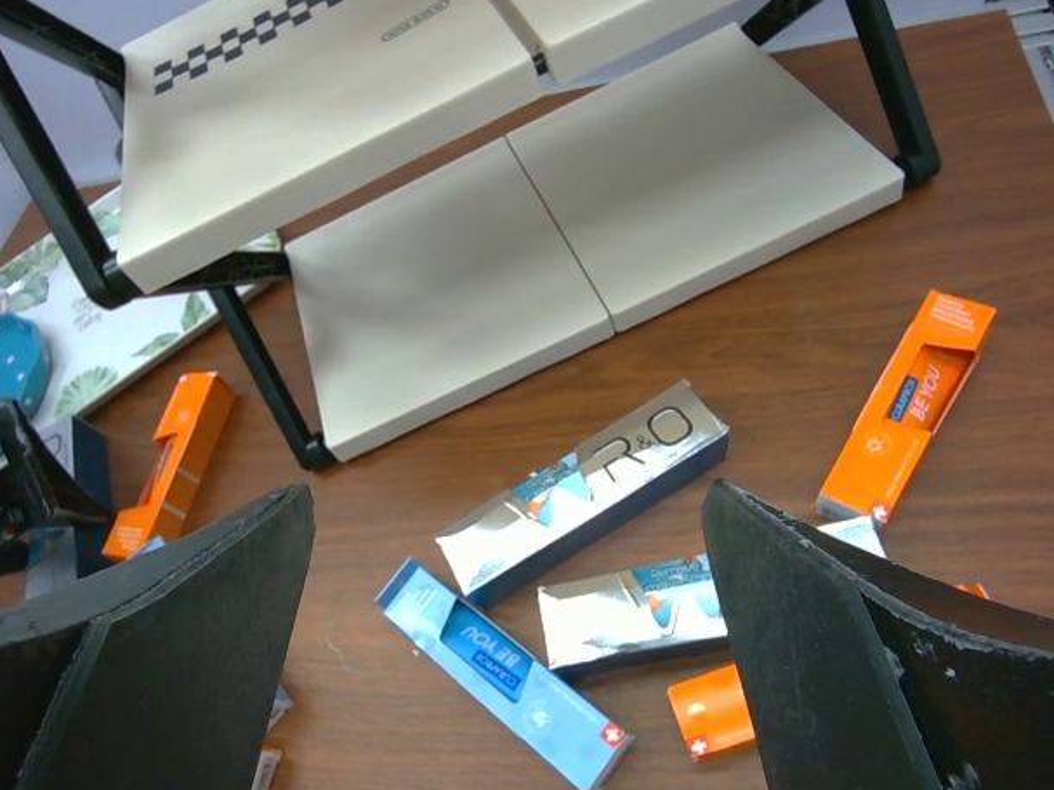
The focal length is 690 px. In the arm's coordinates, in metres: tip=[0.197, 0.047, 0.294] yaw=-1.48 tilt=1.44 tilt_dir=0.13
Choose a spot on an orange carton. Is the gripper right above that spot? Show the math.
Orange carton: pixel (936, 356)
Spot straight below the gripper: (658, 703)
Offset right in the picture: about 0.188 m
Offset up in the picture: about 0.181 m
Picture right, in the arm's axes = (cos(yaw), sin(yaw)) = (cos(-1.48), sin(-1.48)) = (0.091, -0.996)
Picture up, in the arm's axes = (-sin(yaw), cos(yaw)) = (0.996, 0.091)
Move = offset right * picture right + offset up * picture up = 0.188 * (0.091, -0.996) + 0.181 * (0.996, 0.091) = (0.197, -0.171) m
New position = tip + move = (0.197, 0.047) + (0.197, -0.171) = (0.394, -0.124) m
Distance to move = sqrt(0.197^2 + (-0.171)^2) = 0.261 m
Lined up (within 0.02 m)? 0.261 >= 0.02, so no
